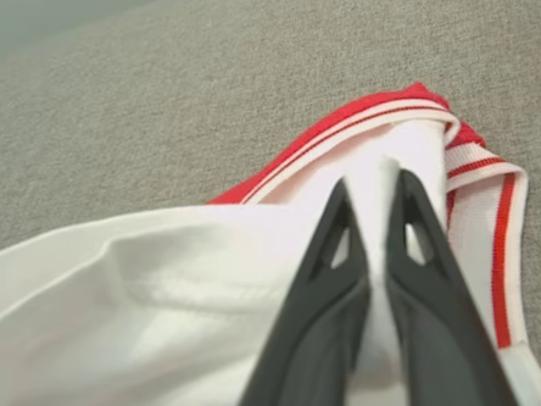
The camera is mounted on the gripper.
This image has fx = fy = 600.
**How far back from the lens is the spot at pixel <457, 56> (mm)? Leave out the unit.**
210

**Checking: how far is the spot at pixel <502, 45> from the spot at pixel <457, 56> (mm)? Leave out the unit.**
17

**From the camera's point of view, is the spot at pixel <174, 146> more than 390 mm away?**
no

**How far does the camera sit from the spot at pixel <512, 115> (mm)? Leave out the unit.**
182

**From where this photo was taken, how far away is the spot at pixel <503, 109> (mm)? Leave out the unit.**
185

**Estimate how far from the lens the spot at pixel <166, 49> is. [mm] Leave out the unit.**
319

**I want the depth gap: how far behind the spot at pixel <127, 268> is the spot at pixel <502, 45> (mm)? Leave out the unit.**
59

**What's the as-the-crow-flies distance from the spot at pixel <174, 146> to the spot at pixel <127, 268> (mm)? Leave out the unit.**
117

